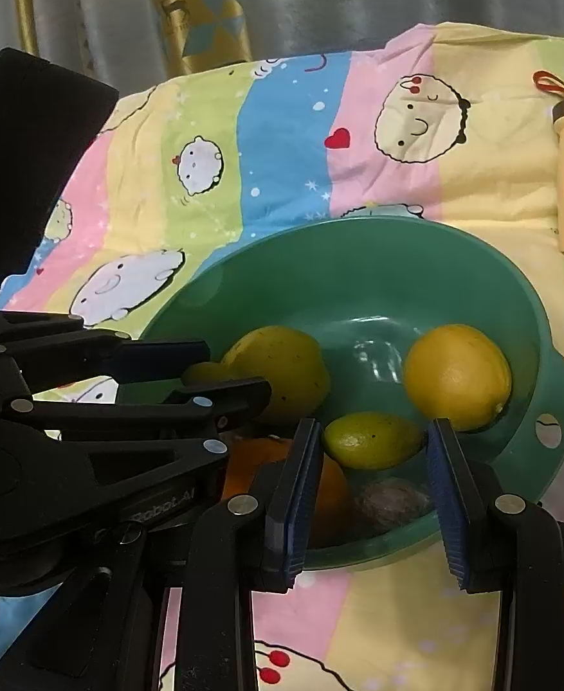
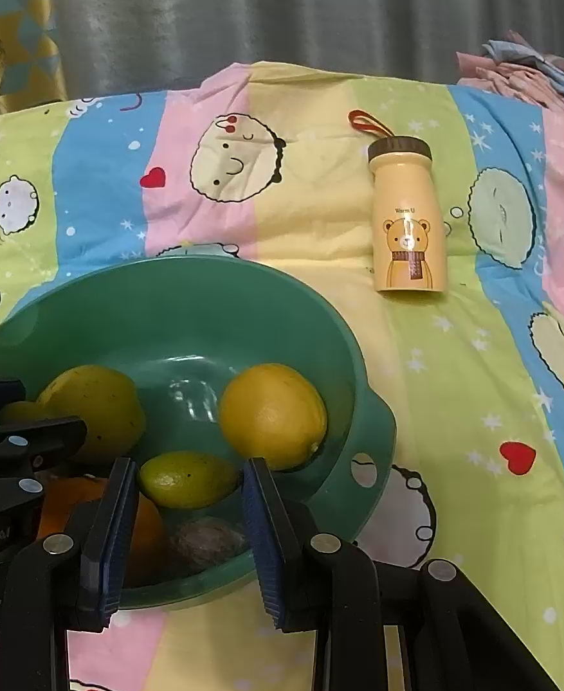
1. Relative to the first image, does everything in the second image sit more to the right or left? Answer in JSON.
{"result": "left"}
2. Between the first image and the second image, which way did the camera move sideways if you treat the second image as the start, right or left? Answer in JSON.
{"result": "left"}
